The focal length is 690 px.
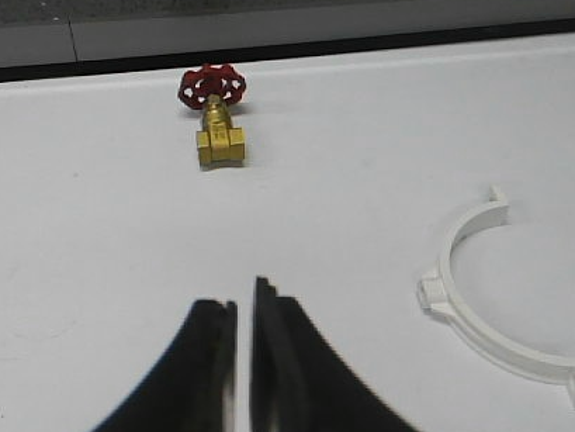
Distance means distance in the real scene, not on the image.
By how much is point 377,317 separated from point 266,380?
1.085ft

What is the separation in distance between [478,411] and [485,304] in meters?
0.071

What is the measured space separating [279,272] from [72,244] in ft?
0.450

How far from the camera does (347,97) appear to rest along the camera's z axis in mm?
554

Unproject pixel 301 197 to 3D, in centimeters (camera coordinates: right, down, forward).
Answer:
(1.0, -1.3, 48.4)

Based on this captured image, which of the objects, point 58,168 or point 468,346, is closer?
point 468,346

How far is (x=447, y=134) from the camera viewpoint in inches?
20.78

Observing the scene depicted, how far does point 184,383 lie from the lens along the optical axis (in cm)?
8.7

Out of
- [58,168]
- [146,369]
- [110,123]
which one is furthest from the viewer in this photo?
[110,123]

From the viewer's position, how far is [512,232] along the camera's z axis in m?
0.469

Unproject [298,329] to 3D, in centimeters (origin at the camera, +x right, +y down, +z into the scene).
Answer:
(0.2, 1.7, 10.5)

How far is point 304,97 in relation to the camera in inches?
21.78

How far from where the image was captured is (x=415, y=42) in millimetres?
602

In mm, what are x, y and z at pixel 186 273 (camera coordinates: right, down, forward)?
(-64, 37, 436)

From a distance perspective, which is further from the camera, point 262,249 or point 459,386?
point 262,249

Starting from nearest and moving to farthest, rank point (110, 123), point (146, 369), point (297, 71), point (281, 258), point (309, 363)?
point (309, 363), point (146, 369), point (281, 258), point (110, 123), point (297, 71)

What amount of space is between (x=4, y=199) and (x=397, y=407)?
0.293 meters

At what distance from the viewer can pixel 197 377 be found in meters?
0.088

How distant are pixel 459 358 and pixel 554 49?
0.317 meters

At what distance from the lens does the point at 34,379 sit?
0.384 m

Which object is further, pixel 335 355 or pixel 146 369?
pixel 146 369

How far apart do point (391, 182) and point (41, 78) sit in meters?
0.301

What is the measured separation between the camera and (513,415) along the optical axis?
0.384 metres
